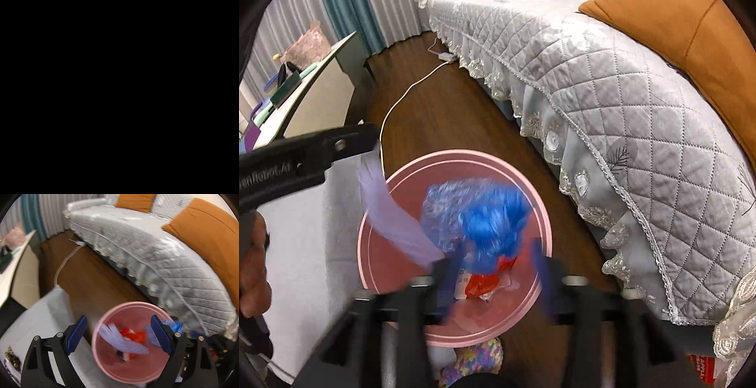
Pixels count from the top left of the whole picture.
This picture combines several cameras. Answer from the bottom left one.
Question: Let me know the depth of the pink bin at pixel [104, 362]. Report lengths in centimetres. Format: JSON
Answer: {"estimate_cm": 19.1}

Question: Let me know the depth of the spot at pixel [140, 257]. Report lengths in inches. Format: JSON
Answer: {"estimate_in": 14.7}

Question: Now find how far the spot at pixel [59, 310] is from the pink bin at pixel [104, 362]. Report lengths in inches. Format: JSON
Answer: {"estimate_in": 8.1}

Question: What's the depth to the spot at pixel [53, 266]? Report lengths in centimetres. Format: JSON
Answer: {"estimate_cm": 73.8}

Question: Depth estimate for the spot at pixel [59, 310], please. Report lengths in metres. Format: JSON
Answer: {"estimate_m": 0.242}

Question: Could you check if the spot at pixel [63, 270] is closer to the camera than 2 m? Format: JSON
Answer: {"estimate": true}

